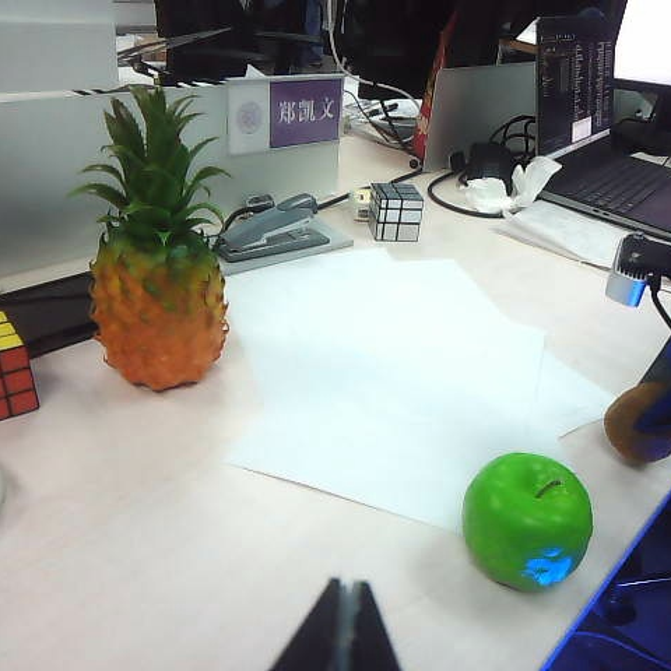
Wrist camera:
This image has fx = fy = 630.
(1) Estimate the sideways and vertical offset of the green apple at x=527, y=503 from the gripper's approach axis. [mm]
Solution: Right 76 mm, then down 185 mm
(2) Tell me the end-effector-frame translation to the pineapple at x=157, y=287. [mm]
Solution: Left 178 mm, then down 113 mm, then forward 355 mm
